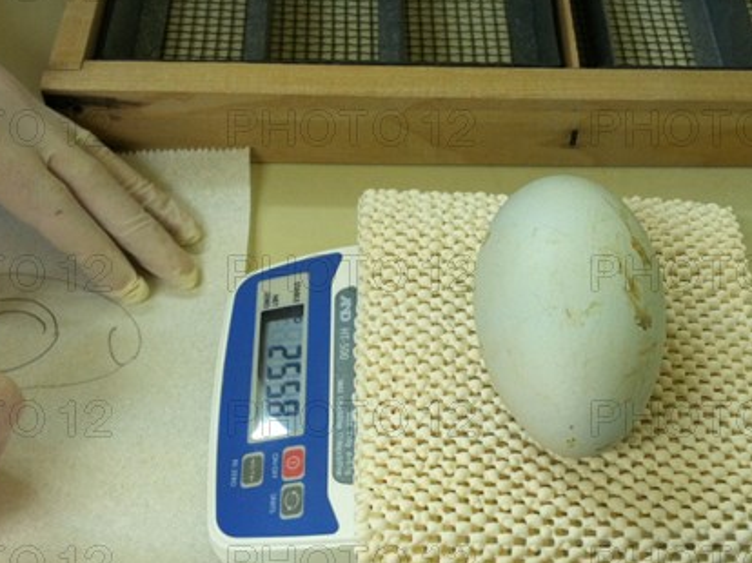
Prompt: Which one's nearer, the scale lcd display or the textured egg pad near (x=531, y=493)?
Response: The textured egg pad is closer.

Prompt: I'm curious how long the scale lcd display is.
Response: Best guess, 6.0 centimetres.

Prompt: between the digital scale near (x=286, y=422) and the large bird egg near (x=569, y=313) which is further from camera
Response: The digital scale, by depth.

Prompt: What's the minimum gripper opening that fits around the large bird egg near (x=569, y=313)?
Response: I'd estimate 6.9 centimetres.

